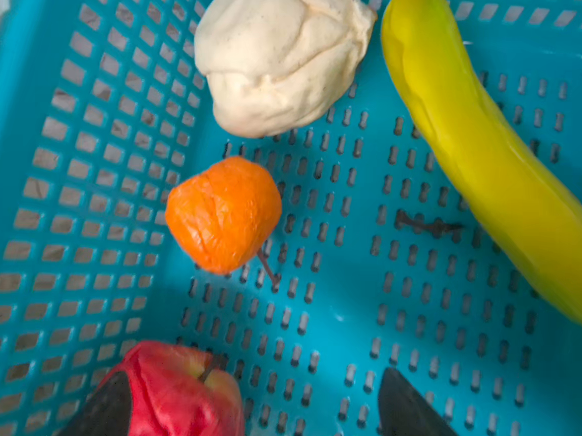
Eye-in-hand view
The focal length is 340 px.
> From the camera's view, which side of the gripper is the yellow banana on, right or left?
right
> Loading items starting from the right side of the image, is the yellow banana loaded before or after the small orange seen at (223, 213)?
before
